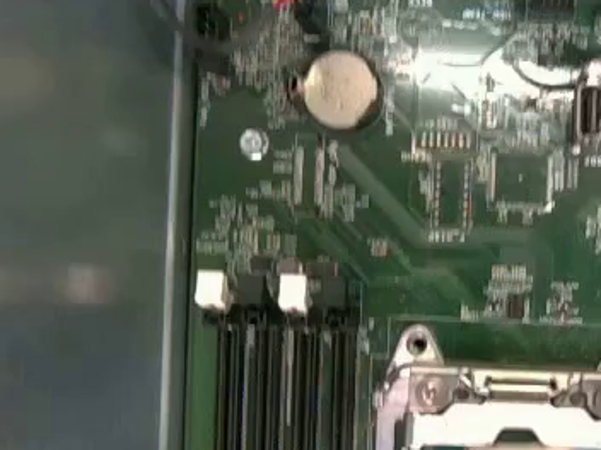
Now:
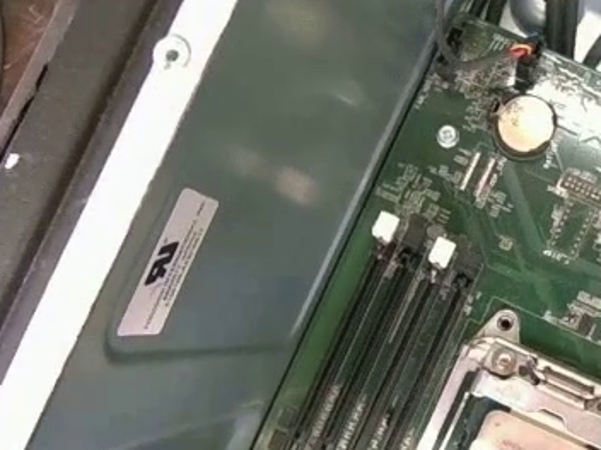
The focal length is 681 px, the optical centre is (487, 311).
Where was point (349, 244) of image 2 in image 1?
[190, 325]
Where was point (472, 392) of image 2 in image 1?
[409, 446]
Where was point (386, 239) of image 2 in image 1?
[220, 304]
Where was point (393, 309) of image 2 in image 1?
[273, 383]
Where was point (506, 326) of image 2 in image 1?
[420, 347]
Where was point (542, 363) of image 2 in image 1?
[480, 376]
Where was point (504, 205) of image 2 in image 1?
[357, 200]
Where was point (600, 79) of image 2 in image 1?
out of view
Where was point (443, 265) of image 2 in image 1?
[301, 307]
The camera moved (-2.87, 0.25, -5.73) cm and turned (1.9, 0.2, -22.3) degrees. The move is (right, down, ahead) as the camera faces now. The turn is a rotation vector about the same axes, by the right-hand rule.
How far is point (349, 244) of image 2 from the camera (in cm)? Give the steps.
Same point in image 1: (190, 325)
Lens distortion: small
Without the rotation = (190, 325) rotated by (-1.9, -0.2, 22.3) degrees = (200, 233)
Parallax in x = 200 - 349 = -149 px
Pixels from centre = 200 - 487 = -287 px
Depth = (focal length * move right - pixels from centre * move ahead) / parallax = (681 * (-2.87) - (-287) * (-5.73)) / (-149) = (-1954.47 - 1644.51) / (-149) = -3598.98 / (-149) = 24.2 cm
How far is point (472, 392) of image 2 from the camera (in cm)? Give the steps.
Same point in image 1: (409, 446)
Lens distortion: small
Without the rotation = (409, 446) rotated by (-1.9, -0.2, 22.3) degrees = (356, 429)
Parallax in x = 356 - 472 = -116 px
Pixels from centre = 356 - 487 = -131 px
Depth = (focal length * move right - pixels from centre * move ahead) / parallax = (681 * (-2.87) - (-131) * (-5.73)) / (-116) = (-1954.47 - 750.63) / (-116) = -2705.1 / (-116) = 23.3 cm
